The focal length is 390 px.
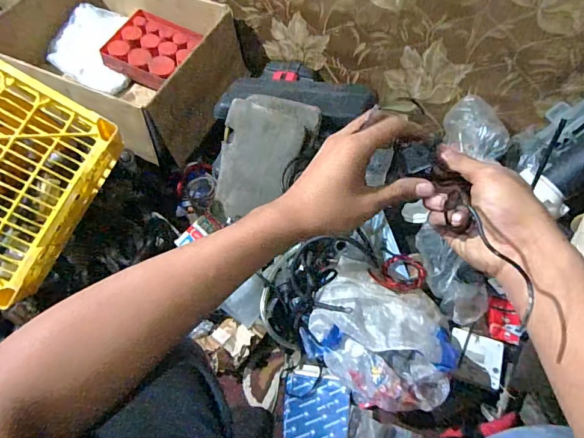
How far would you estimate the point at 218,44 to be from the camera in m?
0.833

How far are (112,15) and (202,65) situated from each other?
34.6 cm

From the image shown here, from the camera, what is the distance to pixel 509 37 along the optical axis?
27.22 inches

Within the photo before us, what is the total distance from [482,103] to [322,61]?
0.348m

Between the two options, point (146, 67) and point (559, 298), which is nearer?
point (559, 298)

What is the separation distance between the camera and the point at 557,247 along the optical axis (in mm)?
292

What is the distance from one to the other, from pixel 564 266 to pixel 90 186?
677 mm

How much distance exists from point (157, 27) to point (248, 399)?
32.73 inches

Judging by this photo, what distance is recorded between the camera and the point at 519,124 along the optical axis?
0.789 m

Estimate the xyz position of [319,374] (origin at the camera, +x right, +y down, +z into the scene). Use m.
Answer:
(0.048, 0.281, 0.714)

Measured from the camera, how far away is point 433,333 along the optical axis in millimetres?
663

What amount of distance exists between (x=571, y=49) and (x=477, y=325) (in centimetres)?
49.8

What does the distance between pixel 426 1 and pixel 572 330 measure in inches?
24.85

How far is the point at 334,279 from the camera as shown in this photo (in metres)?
0.697

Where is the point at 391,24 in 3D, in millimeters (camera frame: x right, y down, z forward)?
(191, -373, 761)

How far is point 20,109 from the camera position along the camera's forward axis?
0.573m

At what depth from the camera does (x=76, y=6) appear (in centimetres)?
91.0

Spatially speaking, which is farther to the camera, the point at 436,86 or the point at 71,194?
the point at 436,86

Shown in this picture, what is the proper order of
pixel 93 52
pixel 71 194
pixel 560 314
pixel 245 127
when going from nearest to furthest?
pixel 560 314
pixel 71 194
pixel 245 127
pixel 93 52

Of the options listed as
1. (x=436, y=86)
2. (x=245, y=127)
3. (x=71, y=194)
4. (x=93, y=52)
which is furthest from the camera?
(x=93, y=52)

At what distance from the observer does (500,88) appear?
2.501ft

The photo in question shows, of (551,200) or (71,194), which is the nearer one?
(71,194)

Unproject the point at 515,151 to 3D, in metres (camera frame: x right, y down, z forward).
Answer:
(0.444, -0.133, 0.794)
